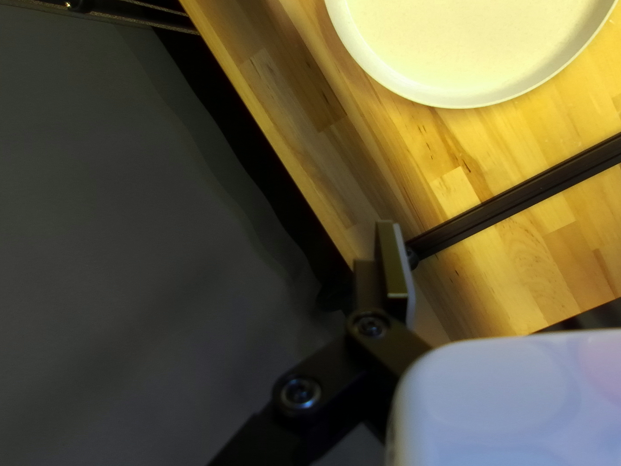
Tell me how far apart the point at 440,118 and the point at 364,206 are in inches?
4.52

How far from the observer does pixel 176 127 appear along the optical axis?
55.3 cm

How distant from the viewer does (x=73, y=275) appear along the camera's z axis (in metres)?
0.346

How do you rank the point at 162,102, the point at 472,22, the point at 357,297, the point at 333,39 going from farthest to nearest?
1. the point at 162,102
2. the point at 333,39
3. the point at 472,22
4. the point at 357,297

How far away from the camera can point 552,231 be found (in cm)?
44.4

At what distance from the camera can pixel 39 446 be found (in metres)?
0.272

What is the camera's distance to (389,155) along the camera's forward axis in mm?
456

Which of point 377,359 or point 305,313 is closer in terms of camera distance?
point 377,359

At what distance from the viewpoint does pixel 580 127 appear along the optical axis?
41.0cm

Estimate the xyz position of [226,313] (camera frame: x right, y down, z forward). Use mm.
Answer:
(-83, 80, 464)

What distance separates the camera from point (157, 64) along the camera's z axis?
0.584 m

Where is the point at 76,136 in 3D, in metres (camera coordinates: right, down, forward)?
(-0.203, -0.084, 0.415)

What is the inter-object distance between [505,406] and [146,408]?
32.7 cm

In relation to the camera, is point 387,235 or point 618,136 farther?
point 618,136

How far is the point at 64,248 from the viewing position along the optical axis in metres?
0.351

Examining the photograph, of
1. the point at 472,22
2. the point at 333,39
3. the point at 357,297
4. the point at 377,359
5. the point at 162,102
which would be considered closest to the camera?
the point at 377,359

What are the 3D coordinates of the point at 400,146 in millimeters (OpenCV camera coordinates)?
(90, -85, 451)

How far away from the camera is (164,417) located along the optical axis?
0.347 meters

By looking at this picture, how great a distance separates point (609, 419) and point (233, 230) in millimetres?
506

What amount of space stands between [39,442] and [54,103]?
278mm

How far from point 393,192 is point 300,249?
21.9 centimetres

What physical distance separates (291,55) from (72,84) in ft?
0.672

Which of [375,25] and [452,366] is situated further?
[375,25]
